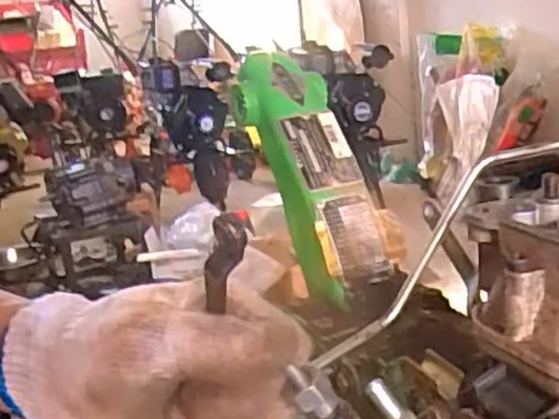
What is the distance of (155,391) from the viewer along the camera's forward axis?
33.9cm

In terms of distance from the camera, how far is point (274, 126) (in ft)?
2.376

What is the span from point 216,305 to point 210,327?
0.036 ft

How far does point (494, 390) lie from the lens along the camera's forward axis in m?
0.351

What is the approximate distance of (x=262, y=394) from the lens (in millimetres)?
325

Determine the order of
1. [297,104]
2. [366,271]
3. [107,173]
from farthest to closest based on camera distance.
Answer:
[107,173] > [297,104] > [366,271]

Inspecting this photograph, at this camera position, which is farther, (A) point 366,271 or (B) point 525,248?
(A) point 366,271

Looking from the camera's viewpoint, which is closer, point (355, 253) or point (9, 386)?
point (9, 386)

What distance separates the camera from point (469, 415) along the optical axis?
364 mm

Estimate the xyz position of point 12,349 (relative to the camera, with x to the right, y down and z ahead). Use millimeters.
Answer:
(-128, 67, 366)

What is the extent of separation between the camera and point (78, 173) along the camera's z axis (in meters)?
2.455

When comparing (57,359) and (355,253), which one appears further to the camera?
(355,253)

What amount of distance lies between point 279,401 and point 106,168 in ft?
7.259

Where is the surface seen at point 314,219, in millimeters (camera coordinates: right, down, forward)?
(33, 9, 688)

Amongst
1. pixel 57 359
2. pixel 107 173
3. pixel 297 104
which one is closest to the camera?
pixel 57 359

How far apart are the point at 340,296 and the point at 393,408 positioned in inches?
12.48

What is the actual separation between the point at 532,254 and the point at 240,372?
14.7 centimetres

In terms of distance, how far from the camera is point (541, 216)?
0.389 meters

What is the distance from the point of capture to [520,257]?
350 millimetres

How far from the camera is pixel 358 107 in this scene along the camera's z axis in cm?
293.8

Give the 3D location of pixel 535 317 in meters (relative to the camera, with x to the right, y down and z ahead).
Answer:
(0.121, 0.051, 0.347)

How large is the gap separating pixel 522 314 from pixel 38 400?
0.771 feet

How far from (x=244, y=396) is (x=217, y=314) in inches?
1.47
